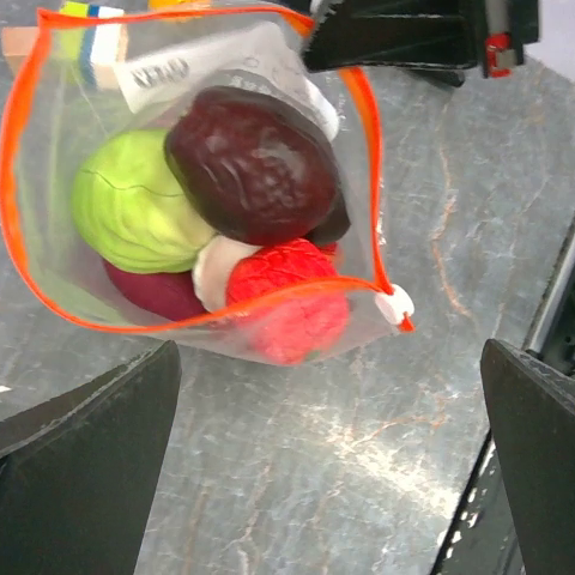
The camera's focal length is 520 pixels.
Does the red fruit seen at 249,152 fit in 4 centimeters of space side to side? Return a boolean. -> false
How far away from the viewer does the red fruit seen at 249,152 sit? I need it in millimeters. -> 237 millimeters
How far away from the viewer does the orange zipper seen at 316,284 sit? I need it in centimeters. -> 23.9 centimeters
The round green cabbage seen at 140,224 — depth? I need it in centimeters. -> 26.1 centimeters
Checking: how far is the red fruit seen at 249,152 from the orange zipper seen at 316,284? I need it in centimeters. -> 6.8 centimeters
